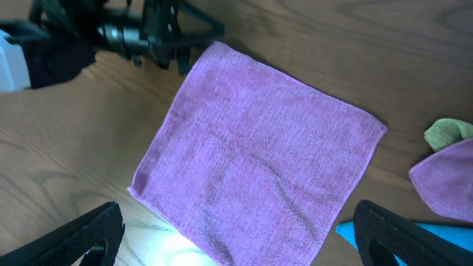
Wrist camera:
Query: The lime-green cloth at (451, 130) sits toward which compass direction, east or west, if this photo was taken with the camera level and looking north?
Result: east
Query: Swinging the camera to the left, is the lime-green cloth at (451, 130) lost from view earlier or later than the middle of the current shot?
Result: earlier
